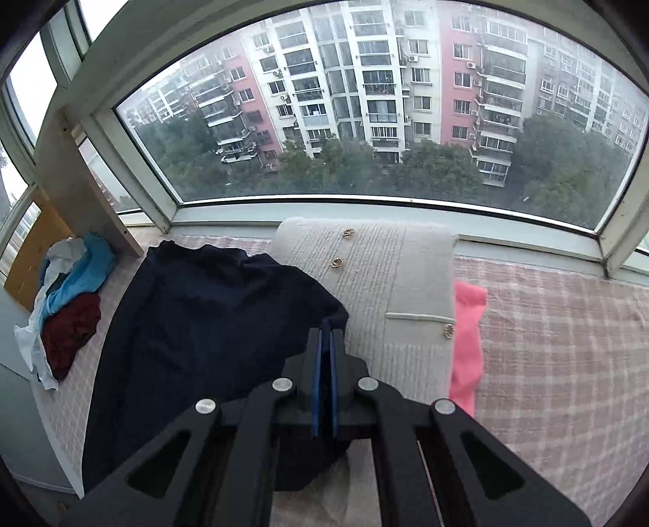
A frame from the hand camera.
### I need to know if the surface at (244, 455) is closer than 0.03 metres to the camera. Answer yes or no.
no

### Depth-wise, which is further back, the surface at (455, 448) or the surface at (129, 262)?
the surface at (129, 262)

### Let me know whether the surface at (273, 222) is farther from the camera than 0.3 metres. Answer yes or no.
yes

